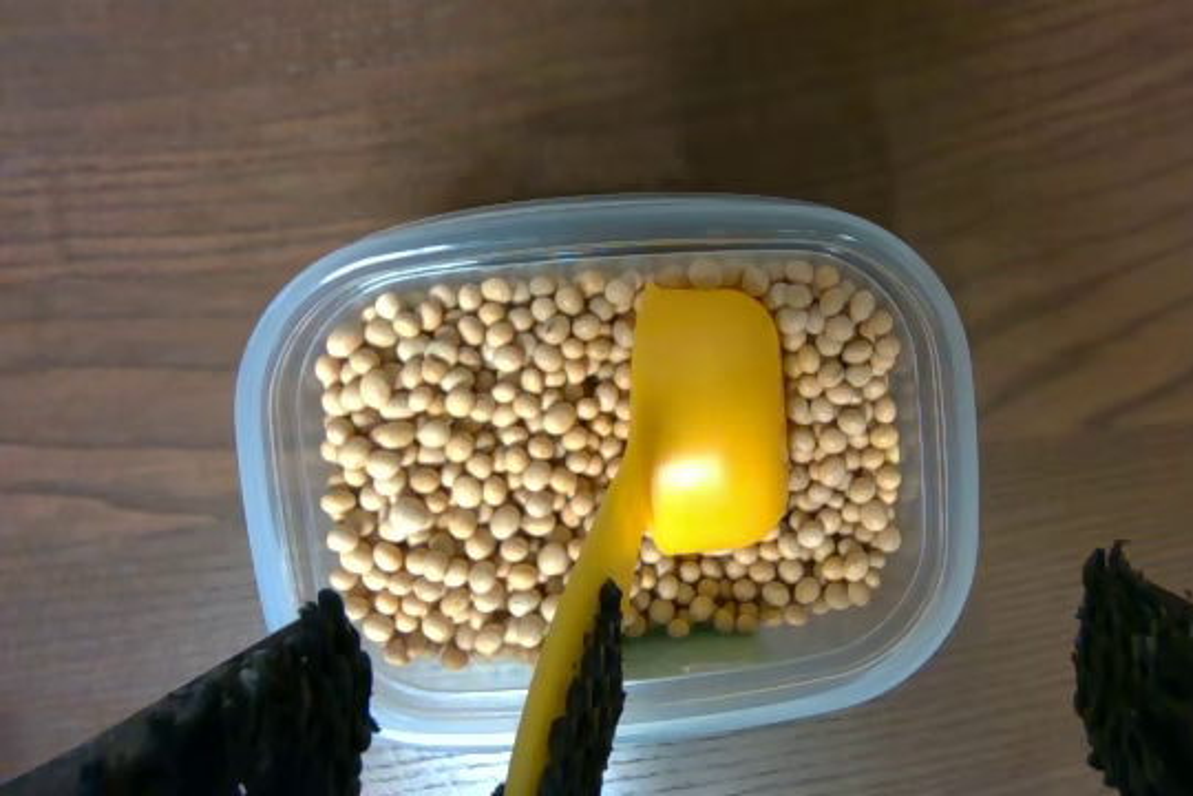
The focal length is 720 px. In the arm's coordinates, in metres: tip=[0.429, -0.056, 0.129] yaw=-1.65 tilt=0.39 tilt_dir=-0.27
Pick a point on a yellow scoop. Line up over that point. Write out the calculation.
Yellow scoop: at (699, 485)
Spot straight below the gripper: (680, 541)
Error right in the image ≈ 0.004 m
Error up in the image ≈ 0.012 m
Image right, in the arm's axes = (cos(yaw), sin(yaw)) = (cos(-1.65), sin(-1.65)) = (-0.079, -0.997)
Image up, in the arm's axes = (-sin(yaw), cos(yaw)) = (0.997, -0.079)
Move = error right × image right + error up × image up = 0.004 × (-0.079, -0.997) + 0.012 × (0.997, -0.079) = (0.012, -0.005) m
Goal = tip + move = (0.429, -0.056) + (0.012, -0.005) = (0.441, -0.061) m
Length of the move = √(0.012² + (-0.005)²) = 0.013 m
Lined up before the move (within 0.02 m)? 0.013 < 0.02, so yes
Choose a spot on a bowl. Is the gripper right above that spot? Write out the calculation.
Bowl: at (714, 684)
Spot straight below the gripper: (680, 541)
Error right in the image ≈ 0.009 m
Error up in the image ≈ -0.036 m
Image right, in the arm's axes = (cos(yaw), sin(yaw)) = (cos(-1.65), sin(-1.65)) = (-0.079, -0.997)
Image up, in the arm's axes = (-sin(yaw), cos(yaw)) = (0.997, -0.079)
Move = error right × image right + error up × image up = 0.009 × (-0.079, -0.997) + (-0.036) × (0.997, -0.079) = (-0.037, -0.006) m
Goal = tip + move = (0.429, -0.056) + (-0.037, -0.006) = (0.392, -0.062) m
Length of the move = √((-0.037)² + (-0.006)²) = 0.037 m
Lined up (within 0.02 m)? 0.037 ≥ 0.02, so no
